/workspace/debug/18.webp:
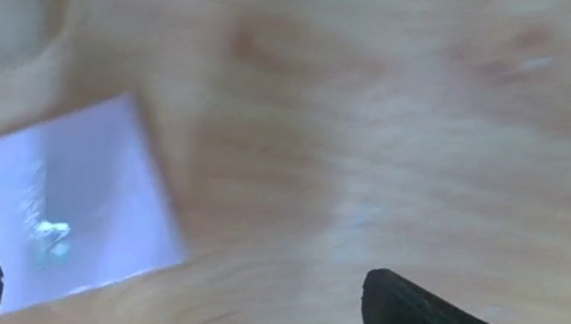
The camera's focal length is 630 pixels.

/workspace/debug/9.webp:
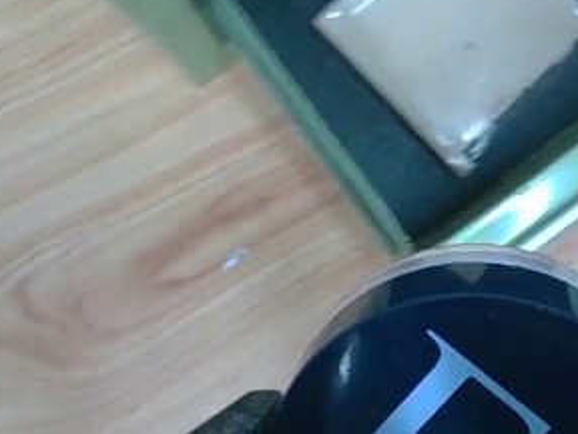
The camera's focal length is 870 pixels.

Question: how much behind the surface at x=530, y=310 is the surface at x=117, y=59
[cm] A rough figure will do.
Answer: ~20cm.

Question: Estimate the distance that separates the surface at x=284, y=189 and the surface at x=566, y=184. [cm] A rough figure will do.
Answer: ~11cm.

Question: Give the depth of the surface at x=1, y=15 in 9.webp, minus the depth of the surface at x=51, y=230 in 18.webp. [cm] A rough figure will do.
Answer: 14cm.

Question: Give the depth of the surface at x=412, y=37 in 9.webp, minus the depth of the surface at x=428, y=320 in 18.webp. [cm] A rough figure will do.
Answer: 16cm.

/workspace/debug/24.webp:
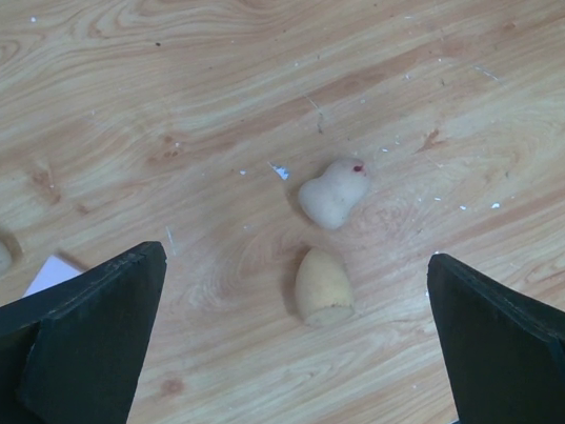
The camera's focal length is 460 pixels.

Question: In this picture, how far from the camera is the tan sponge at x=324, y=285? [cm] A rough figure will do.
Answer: ~30cm.

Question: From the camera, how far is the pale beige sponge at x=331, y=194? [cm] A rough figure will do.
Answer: ~30cm.

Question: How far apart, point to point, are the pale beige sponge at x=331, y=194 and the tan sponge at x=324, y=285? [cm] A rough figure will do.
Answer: ~6cm.

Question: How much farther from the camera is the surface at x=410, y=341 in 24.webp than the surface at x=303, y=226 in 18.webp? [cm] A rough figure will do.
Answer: 14cm.

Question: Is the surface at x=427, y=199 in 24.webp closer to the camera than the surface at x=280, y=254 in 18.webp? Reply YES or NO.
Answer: NO.

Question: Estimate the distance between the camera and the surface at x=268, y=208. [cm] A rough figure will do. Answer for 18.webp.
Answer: ~19cm.

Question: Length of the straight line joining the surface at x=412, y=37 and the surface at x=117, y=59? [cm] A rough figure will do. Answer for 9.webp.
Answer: ~10cm.

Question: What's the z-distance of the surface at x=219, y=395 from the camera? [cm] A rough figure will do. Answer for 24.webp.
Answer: ~33cm.

